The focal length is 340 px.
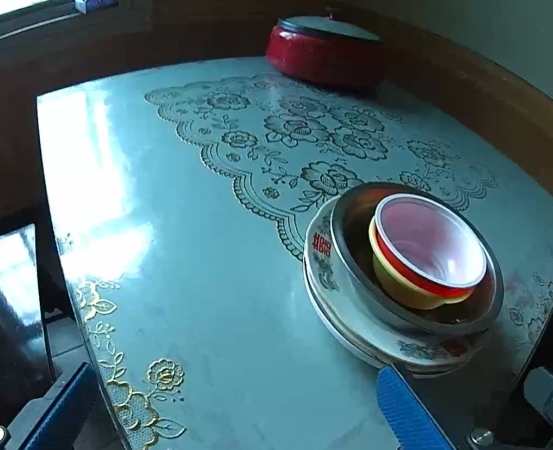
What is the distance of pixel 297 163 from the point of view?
0.510m

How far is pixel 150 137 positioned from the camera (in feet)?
1.720

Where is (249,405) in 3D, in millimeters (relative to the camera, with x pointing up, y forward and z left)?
(-146, 245, 20)

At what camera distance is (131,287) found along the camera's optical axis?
311 mm

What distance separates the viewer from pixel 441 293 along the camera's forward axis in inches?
9.75

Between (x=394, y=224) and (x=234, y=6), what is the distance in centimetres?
143.1

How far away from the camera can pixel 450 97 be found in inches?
53.92

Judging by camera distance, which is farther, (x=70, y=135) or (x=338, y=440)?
(x=70, y=135)

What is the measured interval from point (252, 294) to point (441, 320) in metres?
0.183

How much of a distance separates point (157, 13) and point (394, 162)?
1.187 m

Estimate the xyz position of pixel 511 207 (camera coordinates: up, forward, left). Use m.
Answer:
(0.048, 0.544, -0.464)

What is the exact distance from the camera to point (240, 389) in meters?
0.255

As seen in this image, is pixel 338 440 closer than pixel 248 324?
Yes

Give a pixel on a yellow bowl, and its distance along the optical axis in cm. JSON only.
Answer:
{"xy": [401, 291], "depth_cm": 26.4}

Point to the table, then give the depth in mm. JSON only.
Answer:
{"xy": [212, 266], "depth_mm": 347}

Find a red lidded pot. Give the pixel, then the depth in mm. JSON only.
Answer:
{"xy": [319, 53], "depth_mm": 723}

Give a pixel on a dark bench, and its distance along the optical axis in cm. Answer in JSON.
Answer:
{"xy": [17, 308], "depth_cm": 59.4}

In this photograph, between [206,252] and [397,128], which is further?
[397,128]

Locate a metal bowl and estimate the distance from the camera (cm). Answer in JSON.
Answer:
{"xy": [348, 234], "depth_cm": 30.2}

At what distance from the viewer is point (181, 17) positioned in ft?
3.967

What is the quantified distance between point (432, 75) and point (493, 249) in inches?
50.76

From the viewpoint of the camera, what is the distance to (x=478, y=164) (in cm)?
64.2
